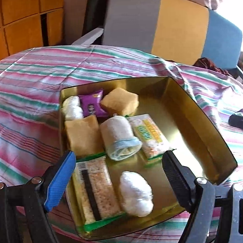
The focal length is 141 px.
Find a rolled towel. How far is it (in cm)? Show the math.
Position in the image: (119, 137)
Endpoints: (104, 147), (132, 129)
Size in the image = sqrt((132 - 104)^2 + (147 - 129)^2) = 33 px
True size ≈ 5.4 cm
Depth = focal length * true size / size in the image = 141 * 5.4 / 33 = 23.1 cm
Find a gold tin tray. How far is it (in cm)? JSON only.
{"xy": [181, 114], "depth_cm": 32.2}
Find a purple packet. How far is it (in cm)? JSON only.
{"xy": [92, 106], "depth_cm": 27.9}
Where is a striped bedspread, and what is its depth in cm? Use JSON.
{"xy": [14, 95], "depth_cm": 32.4}
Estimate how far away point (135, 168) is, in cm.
22.4
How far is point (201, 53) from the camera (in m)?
0.852
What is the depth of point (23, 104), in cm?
30.6
